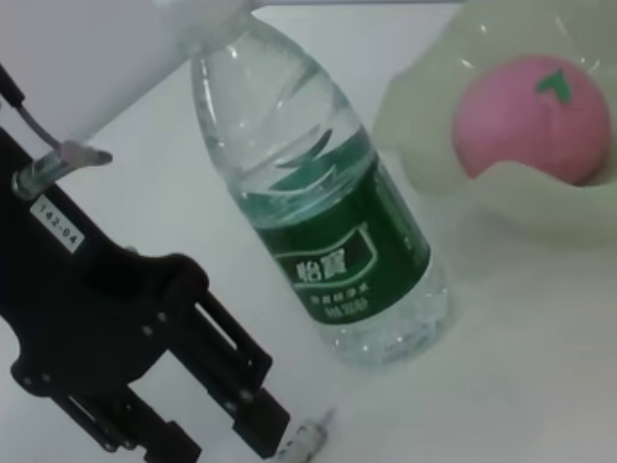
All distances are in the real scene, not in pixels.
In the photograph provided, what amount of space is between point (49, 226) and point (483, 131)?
20.7cm

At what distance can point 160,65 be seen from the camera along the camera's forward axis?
3.145ft

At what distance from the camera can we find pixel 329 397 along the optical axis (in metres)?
0.47

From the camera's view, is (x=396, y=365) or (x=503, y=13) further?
(x=503, y=13)

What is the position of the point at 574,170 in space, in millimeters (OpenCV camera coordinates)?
(117, -27, 484)

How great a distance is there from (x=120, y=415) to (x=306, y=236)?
10.1 cm

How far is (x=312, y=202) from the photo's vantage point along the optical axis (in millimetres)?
422

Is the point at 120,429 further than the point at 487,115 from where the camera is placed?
No

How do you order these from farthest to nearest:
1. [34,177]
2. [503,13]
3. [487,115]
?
[503,13]
[487,115]
[34,177]

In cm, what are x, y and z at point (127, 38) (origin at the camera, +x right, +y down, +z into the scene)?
(-15.7, -16.8, 93.8)

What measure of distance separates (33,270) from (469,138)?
0.701 ft

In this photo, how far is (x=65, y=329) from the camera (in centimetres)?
37.7

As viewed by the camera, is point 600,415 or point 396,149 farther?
point 396,149

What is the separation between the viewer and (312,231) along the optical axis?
427mm

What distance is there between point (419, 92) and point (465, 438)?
0.656 ft

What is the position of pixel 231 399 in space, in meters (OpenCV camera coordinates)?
(-0.029, 0.063, 0.400)

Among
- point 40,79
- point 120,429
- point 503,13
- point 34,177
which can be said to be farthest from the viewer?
point 40,79

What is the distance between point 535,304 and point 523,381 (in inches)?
1.75

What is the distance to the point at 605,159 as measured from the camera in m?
0.50

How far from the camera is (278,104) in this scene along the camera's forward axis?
41.1 cm

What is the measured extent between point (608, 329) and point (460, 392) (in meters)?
0.06

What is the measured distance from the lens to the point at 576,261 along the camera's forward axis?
0.46 m

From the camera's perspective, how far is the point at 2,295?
37.1cm
